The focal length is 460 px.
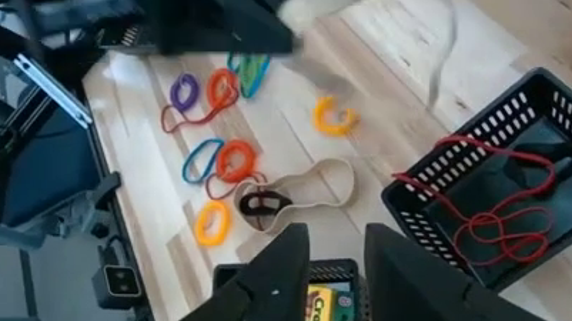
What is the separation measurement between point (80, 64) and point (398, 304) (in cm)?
86.2

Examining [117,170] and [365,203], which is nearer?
[365,203]

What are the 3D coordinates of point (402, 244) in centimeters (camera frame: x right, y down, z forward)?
(2.3, 1.6, 8.9)

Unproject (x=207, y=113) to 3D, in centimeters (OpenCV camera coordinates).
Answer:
(-10.2, -6.1, 60.7)

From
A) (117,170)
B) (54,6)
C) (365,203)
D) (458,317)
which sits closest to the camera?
(458,317)

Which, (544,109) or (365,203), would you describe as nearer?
(544,109)

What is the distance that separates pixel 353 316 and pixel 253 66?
32.7cm

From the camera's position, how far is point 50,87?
2.523 ft

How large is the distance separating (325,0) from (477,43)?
26.9 cm

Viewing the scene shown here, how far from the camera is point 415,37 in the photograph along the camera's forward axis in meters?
0.46

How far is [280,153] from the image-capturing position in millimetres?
520

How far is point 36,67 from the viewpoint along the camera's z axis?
29.98 inches

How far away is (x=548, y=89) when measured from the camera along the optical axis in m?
0.34

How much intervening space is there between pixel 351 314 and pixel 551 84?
23.9 cm

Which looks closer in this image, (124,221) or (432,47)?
(432,47)

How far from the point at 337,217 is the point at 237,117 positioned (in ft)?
0.64

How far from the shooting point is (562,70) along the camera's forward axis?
1.235ft

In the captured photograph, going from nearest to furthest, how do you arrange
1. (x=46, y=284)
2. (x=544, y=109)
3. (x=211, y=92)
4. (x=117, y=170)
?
(x=544, y=109)
(x=211, y=92)
(x=117, y=170)
(x=46, y=284)

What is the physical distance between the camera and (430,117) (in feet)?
1.42

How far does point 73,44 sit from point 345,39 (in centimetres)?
55.3

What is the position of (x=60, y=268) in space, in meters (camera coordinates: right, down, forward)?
(-1.029, 0.496, 2.123)

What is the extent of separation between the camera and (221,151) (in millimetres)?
566

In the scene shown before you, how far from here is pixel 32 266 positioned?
2273mm
